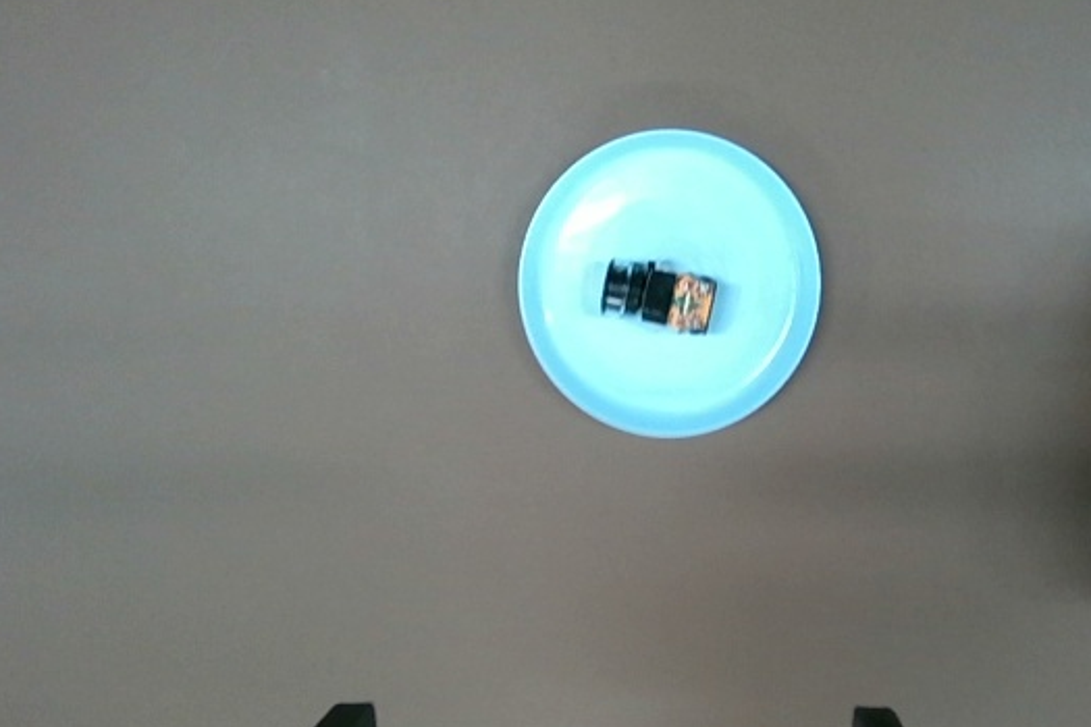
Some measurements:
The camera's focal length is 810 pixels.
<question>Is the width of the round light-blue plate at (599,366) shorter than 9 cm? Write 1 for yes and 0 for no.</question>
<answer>0</answer>
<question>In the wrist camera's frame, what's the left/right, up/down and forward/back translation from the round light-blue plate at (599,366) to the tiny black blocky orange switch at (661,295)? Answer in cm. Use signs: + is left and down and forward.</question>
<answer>(-4.0, -3.9, -3.7)</answer>
